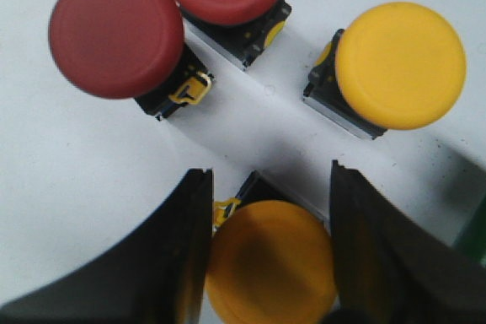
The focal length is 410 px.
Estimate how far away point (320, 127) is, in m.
0.194
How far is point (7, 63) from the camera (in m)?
0.192
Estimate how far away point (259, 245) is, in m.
0.112
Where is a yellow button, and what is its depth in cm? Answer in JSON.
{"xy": [401, 60], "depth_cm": 12.2}
